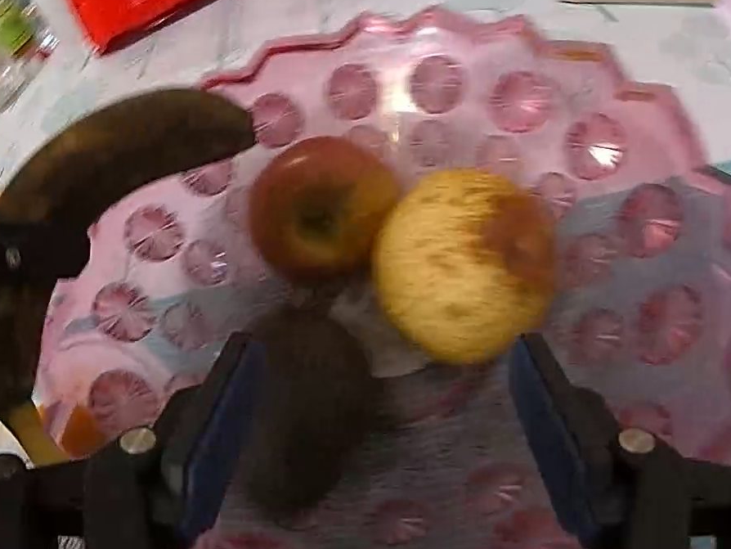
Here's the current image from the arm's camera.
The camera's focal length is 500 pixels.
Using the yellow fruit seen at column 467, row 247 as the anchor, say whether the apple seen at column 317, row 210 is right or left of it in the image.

left

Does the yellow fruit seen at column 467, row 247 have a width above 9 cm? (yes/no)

no

